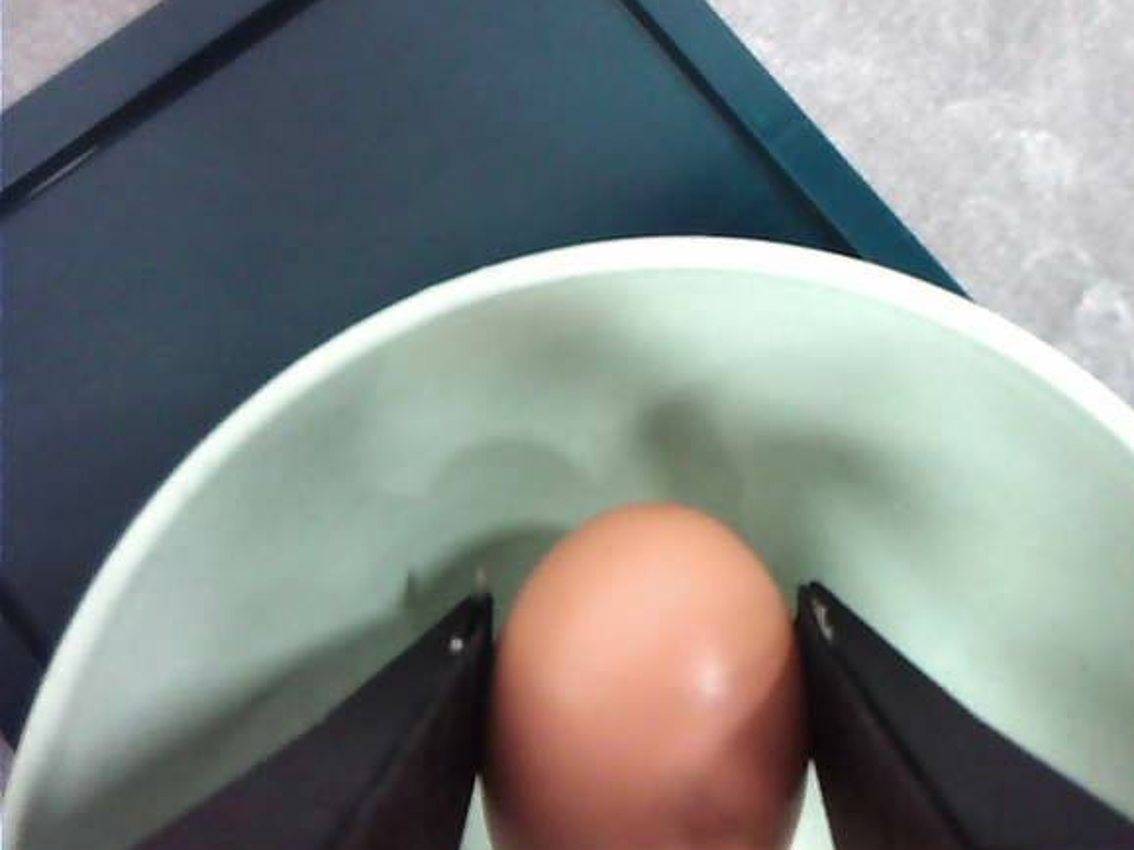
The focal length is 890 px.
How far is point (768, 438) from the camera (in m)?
0.125
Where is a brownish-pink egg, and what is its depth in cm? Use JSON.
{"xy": [648, 709], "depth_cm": 9.7}
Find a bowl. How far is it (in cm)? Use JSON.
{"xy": [942, 525], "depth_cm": 12.0}
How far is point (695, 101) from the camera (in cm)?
16.0
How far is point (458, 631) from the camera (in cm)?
11.1
